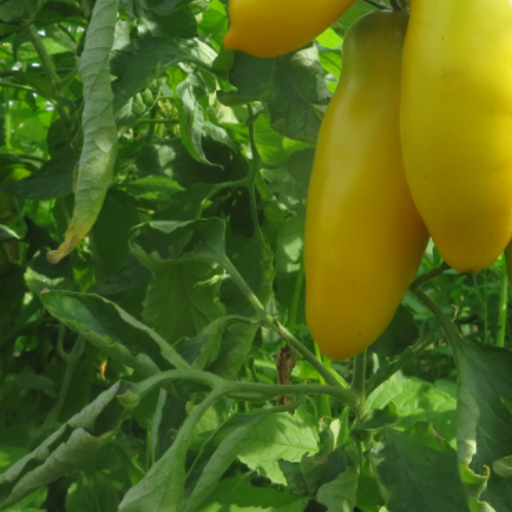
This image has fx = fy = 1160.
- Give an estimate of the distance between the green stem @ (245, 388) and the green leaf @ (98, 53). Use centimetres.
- 12.8 centimetres
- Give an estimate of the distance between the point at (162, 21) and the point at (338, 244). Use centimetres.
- 18.8 centimetres
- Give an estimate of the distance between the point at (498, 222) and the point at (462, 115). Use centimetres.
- 3.3 centimetres
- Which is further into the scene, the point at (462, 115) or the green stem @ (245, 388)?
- the green stem @ (245, 388)
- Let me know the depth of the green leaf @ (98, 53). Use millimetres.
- 378 millimetres
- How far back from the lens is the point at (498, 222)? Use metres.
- 0.329 metres
